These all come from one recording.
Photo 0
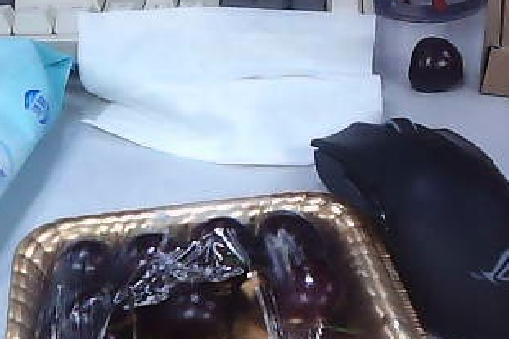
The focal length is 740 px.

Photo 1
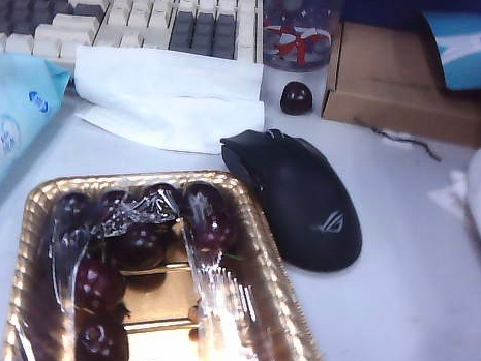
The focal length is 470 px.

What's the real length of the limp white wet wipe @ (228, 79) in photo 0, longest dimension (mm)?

154 millimetres

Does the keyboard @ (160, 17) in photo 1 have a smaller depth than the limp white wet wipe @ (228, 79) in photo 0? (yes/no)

no

